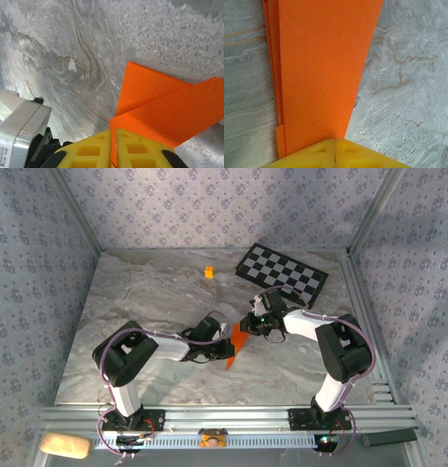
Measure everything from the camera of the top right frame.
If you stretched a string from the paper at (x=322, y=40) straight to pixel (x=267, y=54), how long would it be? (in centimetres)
about 2 centimetres

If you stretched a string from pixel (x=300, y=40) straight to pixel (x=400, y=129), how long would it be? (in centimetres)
about 10 centimetres

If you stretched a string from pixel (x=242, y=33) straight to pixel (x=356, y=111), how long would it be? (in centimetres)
about 7 centimetres

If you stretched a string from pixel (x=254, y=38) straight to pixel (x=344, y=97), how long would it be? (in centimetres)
about 4 centimetres

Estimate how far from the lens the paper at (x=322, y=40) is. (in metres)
about 0.08 metres

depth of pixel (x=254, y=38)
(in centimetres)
about 6 centimetres

